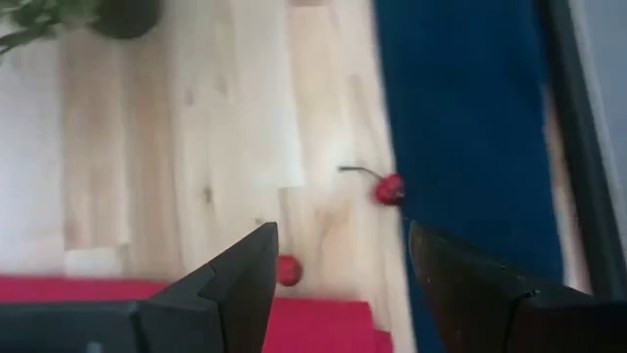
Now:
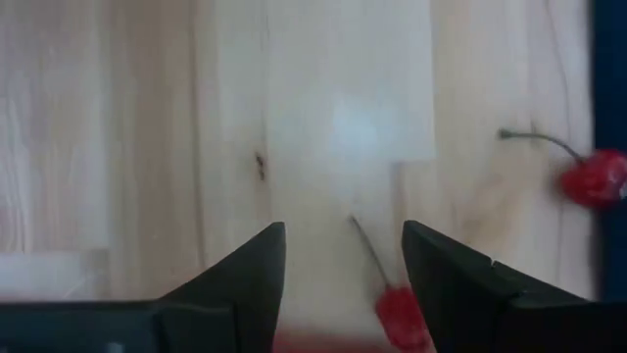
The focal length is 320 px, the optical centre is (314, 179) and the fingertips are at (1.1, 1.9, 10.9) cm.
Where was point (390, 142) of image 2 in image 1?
[278, 178]
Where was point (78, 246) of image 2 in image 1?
[114, 243]
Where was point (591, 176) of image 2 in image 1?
[384, 187]
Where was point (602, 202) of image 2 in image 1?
[391, 200]
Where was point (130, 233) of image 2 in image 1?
[140, 235]
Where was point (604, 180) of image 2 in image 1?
[390, 189]
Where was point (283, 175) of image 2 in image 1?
[221, 199]
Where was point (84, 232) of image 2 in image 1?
[116, 236]
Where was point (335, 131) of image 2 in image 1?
[248, 174]
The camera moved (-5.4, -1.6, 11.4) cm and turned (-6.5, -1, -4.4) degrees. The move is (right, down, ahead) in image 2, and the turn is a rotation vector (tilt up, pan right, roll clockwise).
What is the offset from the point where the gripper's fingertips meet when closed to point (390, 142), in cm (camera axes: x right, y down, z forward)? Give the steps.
Same point in image 1: (278, 178)
Lens distortion: small
With the camera's turn undone = (278, 178) rotated by (6.5, 1, 4.4) degrees = (285, 139)
Parallax in x = 285 - 390 = -105 px
Pixels from centre = 285 - 314 = -29 px
Depth = (focal length × move right - pixels from centre × move ahead) / parallax = (320 × (-5.4) - (-29) × 11.4) / (-105) = (-1728 - (-330.6)) / (-105) = -1397.4 / (-105) = 13.3 cm
Right of the camera = (x - centre x) × depth / focal length = (390 - 314) × 13.3 / 320 = 3.2 cm
Down from the camera = (y - centre y) × depth / focal length = (142 - 179) × 13.3 / 320 = -1.5 cm
Offset = (right, down, depth) - fingertips = (3.2, -1.5, 13.3) - (1.1, 1.9, 10.9) = (2.1, -3.4, 2.4) cm
Between the fingers? no
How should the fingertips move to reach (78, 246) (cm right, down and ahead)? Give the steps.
Same point in image 1: (114, 243)
Lens distortion: small
With the camera's turn undone = (114, 243) rotated by (6.5, 1, 4.4) degrees = (121, 191)
Parallax in y = 191 - 246 = -55 px
Pixels from centre = 191 - 179 = 12 px
Depth = (focal length × move down - pixels from centre × move ahead) / parallax = (320 × (-1.6) - 12 × 11.4) / (-55) = (-512 - 136.8) / (-55) = -648.8 / (-55) = 11.8 cm
Right of the camera = (x - centre x) × depth / focal length = (78 - 314) × 11.8 / 320 = -8.7 cm
Down from the camera = (y - centre y) × depth / focal length = (246 - 179) × 11.8 / 320 = 2.5 cm
Offset = (right, down, depth) - fingertips = (-8.7, 2.5, 11.8) - (1.1, 1.9, 10.9) = (-9.8, 0.6, 0.9) cm
Between the fingers? no
